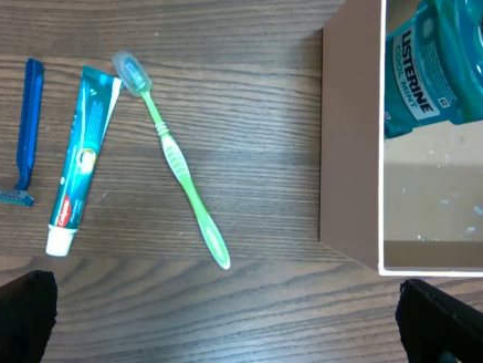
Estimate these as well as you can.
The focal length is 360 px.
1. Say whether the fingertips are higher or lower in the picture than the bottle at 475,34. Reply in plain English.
The fingertips are lower in the picture.
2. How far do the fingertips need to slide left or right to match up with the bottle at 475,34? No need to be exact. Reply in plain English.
The lateral move that lines the hand up with the bottle at 475,34 is 13 cm to the right.
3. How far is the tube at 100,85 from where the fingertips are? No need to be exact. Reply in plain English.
The Euclidean distance from the gripper fingertips to the tube at 100,85 is 23 cm.
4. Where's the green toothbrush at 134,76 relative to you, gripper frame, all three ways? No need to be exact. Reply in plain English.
Relative to the jaws and in their own frame, the green toothbrush at 134,76 is 7 cm to the left, 1 cm up and 21 cm forward.
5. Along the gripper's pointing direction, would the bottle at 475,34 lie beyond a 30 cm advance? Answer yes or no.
No.
